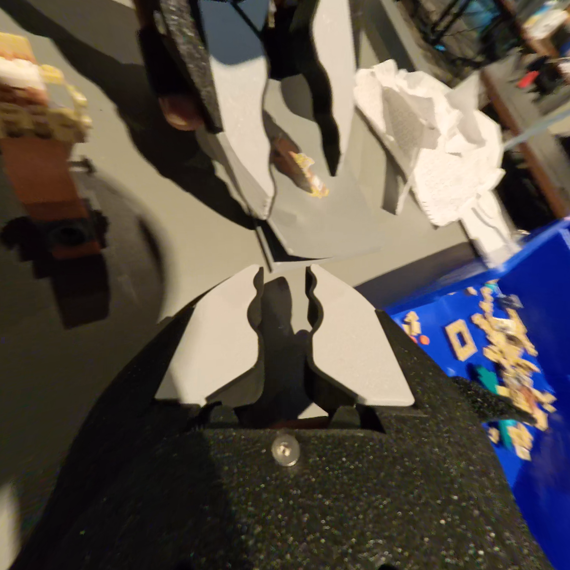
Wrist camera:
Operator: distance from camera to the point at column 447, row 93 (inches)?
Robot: Depth: 11.7 in.
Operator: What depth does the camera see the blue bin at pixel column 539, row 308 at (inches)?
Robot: The depth is 11.1 in.
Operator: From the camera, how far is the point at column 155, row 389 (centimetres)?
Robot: Depth: 6.5 cm.
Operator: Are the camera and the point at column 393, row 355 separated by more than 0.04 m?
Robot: Yes.
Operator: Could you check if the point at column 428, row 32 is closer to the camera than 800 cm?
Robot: Yes.
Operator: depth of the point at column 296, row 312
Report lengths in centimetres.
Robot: Looks like 16.6 cm.
